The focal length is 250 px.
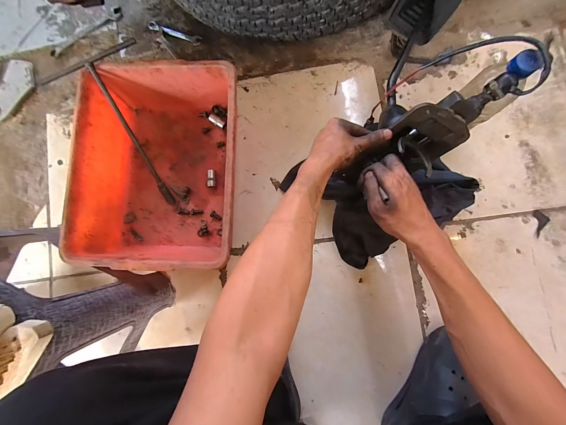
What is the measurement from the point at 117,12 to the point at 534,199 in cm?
104.3

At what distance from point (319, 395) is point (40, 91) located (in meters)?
0.974

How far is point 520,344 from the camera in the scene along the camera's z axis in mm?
267

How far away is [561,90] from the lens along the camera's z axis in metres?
0.536

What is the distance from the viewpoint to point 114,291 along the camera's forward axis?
421mm

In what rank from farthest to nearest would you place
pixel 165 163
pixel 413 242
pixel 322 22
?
pixel 165 163
pixel 322 22
pixel 413 242

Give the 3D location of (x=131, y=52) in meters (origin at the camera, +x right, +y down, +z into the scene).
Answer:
(-0.365, -0.385, 0.599)

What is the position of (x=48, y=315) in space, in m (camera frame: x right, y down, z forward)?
(-0.293, 0.129, 0.311)

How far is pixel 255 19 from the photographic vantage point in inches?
19.27

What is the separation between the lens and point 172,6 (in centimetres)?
60.6

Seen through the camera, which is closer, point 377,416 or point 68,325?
point 68,325

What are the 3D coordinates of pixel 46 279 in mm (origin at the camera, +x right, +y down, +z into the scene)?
(-551, 156, 581)

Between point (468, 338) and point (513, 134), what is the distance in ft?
1.576

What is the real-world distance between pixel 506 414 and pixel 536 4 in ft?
2.597

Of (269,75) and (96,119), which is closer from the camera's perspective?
(96,119)

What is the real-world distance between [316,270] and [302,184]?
29.5 centimetres

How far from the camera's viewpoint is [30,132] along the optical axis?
615mm

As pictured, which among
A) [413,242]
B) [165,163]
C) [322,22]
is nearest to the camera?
[413,242]

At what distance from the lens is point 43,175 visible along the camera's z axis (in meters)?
0.600

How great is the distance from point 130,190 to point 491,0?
903mm

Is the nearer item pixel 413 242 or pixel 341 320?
pixel 413 242

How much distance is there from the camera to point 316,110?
1.870 ft

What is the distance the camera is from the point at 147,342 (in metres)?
0.539
